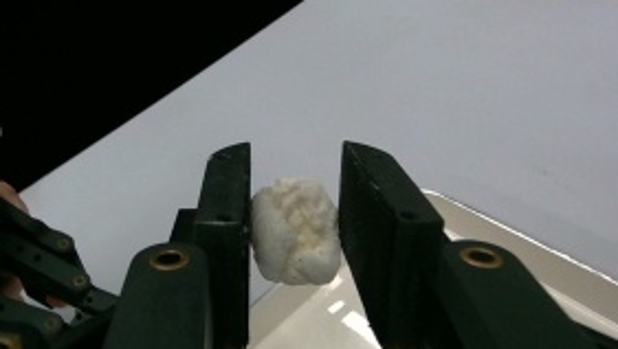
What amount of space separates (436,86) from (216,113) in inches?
8.24

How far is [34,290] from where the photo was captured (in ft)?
0.694

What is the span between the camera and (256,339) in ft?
0.838

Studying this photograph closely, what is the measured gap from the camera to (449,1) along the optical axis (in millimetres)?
466

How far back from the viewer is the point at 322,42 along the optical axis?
0.496 metres

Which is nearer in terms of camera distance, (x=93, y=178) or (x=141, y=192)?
(x=141, y=192)

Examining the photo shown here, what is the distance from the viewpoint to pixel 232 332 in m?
0.077

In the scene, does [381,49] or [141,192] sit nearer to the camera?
[141,192]

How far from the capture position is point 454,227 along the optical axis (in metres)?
0.265

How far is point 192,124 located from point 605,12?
35.4cm

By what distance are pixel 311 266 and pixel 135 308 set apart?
0.036m

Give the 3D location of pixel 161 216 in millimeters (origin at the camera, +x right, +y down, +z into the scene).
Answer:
(-117, 33, 371)

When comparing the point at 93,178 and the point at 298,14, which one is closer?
the point at 93,178

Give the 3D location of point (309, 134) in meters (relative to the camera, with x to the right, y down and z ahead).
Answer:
(-0.001, -0.032, 0.384)

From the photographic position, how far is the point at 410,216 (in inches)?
2.91

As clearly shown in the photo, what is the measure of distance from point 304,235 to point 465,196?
8.60 inches

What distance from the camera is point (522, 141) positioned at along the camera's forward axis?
0.303 metres

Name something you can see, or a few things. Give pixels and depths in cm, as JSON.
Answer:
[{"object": "marshmallow", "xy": [295, 227], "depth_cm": 8.8}]
